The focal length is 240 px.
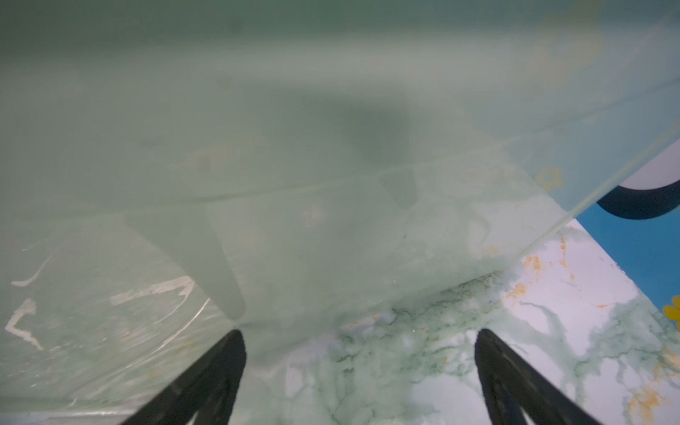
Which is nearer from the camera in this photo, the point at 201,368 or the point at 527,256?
the point at 201,368

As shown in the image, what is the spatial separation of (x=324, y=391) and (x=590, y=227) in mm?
279

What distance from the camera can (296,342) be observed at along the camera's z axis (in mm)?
157

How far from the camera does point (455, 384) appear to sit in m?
0.15

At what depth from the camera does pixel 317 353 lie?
0.15 meters

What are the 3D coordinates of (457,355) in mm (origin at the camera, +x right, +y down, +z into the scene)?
(64, 91, 156)

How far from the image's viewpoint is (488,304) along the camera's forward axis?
17.7 cm

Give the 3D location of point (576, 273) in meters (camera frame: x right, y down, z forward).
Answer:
(0.180, 0.052, 0.197)

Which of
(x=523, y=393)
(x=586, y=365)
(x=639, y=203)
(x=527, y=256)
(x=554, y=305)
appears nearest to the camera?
(x=523, y=393)

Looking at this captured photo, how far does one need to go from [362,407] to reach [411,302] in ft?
0.22

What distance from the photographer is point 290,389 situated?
141 mm

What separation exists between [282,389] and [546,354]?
0.17 meters

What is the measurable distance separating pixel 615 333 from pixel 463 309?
4.23 inches

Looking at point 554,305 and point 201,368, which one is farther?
point 554,305

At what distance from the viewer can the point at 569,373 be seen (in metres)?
0.15

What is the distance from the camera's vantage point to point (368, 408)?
13.7 centimetres

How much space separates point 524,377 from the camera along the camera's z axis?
0.07 m

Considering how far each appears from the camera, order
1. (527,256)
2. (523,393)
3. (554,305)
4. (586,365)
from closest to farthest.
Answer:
(523,393)
(586,365)
(554,305)
(527,256)

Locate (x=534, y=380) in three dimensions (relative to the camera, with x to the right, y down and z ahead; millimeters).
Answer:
(49, 46, 66)

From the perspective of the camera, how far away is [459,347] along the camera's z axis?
15.8cm

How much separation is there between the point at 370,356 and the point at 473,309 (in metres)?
0.08

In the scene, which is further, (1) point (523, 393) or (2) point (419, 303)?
(2) point (419, 303)
